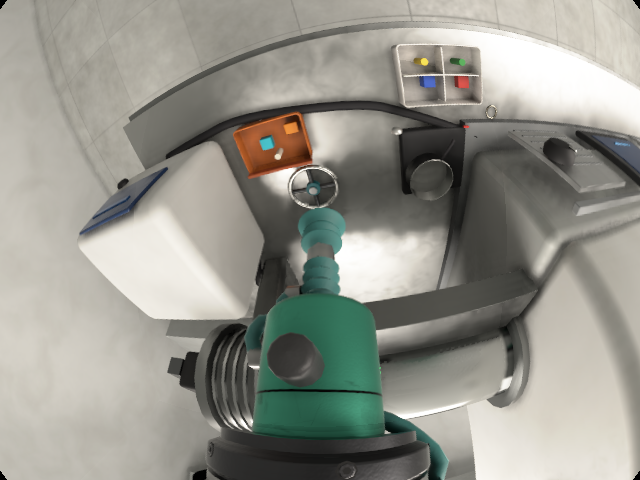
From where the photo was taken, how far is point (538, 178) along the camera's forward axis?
0.365 m

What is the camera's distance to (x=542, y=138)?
0.339 m

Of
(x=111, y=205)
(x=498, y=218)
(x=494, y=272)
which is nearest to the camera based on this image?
(x=111, y=205)

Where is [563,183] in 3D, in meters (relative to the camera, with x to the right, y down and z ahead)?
(0.565, -0.131, 0.332)

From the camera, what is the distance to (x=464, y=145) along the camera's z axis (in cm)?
48.4

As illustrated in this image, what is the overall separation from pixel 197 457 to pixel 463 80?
11.876 feet

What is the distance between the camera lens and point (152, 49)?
847 millimetres

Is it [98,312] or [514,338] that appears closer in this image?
[514,338]

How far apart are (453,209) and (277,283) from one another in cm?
58.9

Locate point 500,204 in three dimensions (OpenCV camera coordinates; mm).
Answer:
(405, -80, 422)

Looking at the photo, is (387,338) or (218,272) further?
(218,272)

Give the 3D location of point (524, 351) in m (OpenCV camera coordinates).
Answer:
(0.437, 0.238, 0.334)

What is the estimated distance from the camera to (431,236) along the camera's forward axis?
73.7 cm

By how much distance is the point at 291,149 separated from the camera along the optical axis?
54.4cm

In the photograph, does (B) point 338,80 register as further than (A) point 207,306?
No

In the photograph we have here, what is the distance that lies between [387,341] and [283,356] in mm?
422

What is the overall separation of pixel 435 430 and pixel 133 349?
3.195 metres

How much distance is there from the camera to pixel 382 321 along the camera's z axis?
38.2cm

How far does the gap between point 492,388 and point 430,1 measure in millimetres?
1666

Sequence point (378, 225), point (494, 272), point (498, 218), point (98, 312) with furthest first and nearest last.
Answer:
point (98, 312) > point (378, 225) > point (494, 272) > point (498, 218)

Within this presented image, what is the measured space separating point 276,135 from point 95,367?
2.171m

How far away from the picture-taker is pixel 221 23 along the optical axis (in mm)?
824

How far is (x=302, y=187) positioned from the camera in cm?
62.2
